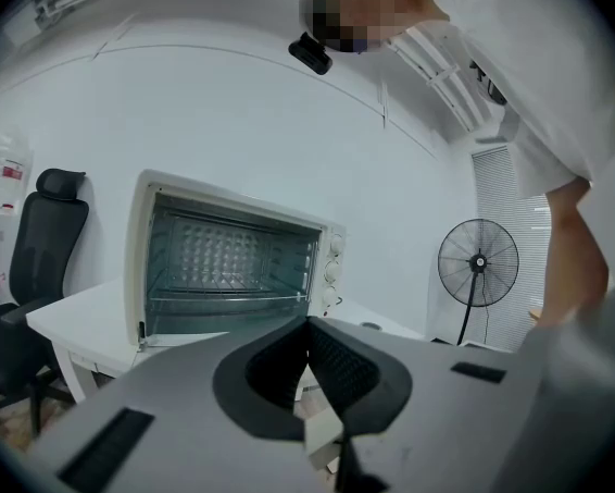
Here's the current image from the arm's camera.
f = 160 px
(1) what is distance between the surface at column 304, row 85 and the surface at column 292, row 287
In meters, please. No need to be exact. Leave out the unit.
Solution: 1.20
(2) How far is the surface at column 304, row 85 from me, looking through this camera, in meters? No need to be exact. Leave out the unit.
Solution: 0.79
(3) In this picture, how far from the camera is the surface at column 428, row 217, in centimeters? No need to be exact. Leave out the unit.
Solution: 140
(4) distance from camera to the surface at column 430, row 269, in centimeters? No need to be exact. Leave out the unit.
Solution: 147
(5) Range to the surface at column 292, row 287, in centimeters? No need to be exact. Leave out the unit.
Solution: 40
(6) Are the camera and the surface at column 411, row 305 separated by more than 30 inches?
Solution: Yes.
